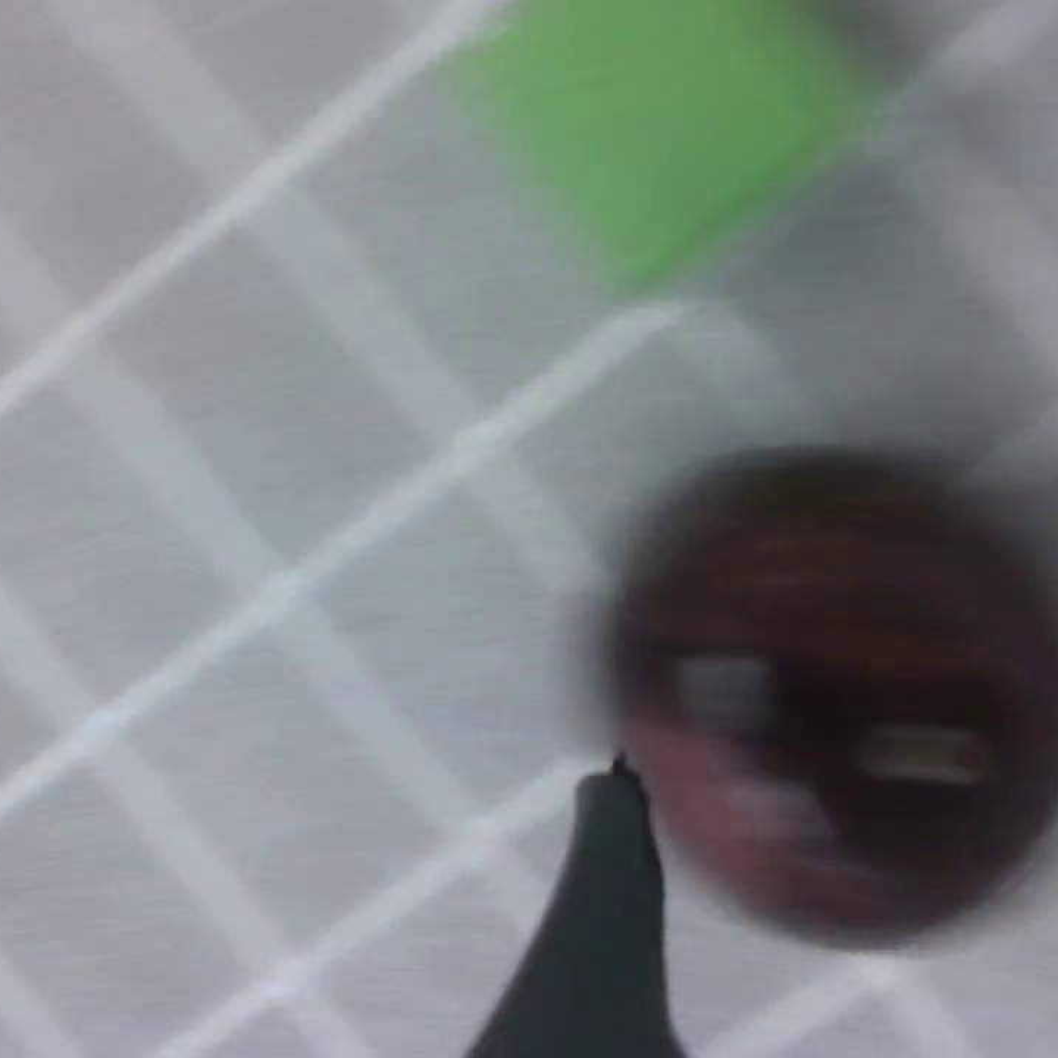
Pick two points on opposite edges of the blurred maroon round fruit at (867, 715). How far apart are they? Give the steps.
Actual span ≈ 5.6 cm
Edges: (648, 547), (1035, 844)
Apparent span = √((1035 − 648)² + (844 − 547)²) = 488 px
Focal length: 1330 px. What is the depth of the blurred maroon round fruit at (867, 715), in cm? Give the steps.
Depth = focal length × actual span / apparent span = 1330 × 5.6 / 488 = 15.3 cm
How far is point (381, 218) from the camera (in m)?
0.197
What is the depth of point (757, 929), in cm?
20.2
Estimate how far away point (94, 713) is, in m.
0.207
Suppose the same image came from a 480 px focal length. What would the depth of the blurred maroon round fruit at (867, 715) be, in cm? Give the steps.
Depth = focal length × actual span / apparent span = 480 × 5.6 / 488 = 5.5 cm
